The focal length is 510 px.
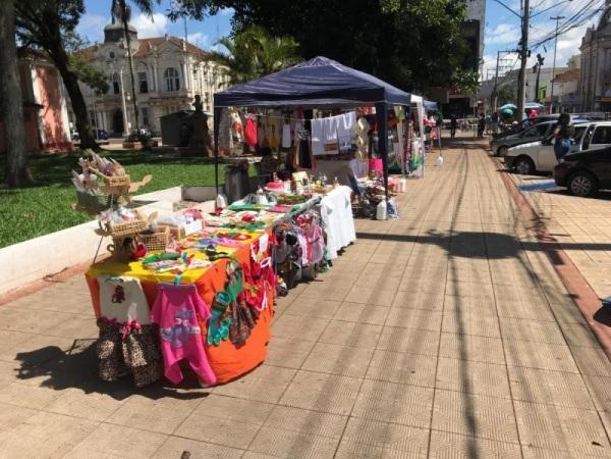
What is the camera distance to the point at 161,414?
377 centimetres

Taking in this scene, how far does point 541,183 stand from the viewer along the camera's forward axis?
49.2 ft

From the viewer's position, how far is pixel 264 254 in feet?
16.9

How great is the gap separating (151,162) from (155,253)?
55.6 feet

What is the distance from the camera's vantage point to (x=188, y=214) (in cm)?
543

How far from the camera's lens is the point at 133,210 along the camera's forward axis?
4.40 metres

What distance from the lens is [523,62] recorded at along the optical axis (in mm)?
28406

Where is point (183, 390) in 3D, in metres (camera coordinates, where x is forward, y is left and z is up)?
(4.11, 0.98, -1.29)

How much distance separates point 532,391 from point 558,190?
36.0ft

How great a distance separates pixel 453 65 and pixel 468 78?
216 centimetres

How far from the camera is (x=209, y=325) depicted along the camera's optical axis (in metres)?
4.02

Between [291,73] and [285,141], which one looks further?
[285,141]

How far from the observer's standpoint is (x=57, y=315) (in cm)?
571

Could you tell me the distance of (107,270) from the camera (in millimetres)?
4117

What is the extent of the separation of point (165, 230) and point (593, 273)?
549 cm

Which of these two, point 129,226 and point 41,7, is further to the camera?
point 41,7

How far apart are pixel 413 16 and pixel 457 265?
1810 cm

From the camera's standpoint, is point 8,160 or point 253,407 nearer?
point 253,407

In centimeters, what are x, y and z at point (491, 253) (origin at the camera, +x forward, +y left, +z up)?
(775, -282, -36)

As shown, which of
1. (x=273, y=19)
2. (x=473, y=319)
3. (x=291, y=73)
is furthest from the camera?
(x=273, y=19)

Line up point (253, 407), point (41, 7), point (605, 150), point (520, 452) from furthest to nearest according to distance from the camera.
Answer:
point (41, 7) → point (605, 150) → point (253, 407) → point (520, 452)

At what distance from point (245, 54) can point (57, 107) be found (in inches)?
548

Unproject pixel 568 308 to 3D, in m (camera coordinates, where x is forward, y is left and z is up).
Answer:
(5.57, -2.88, -0.86)
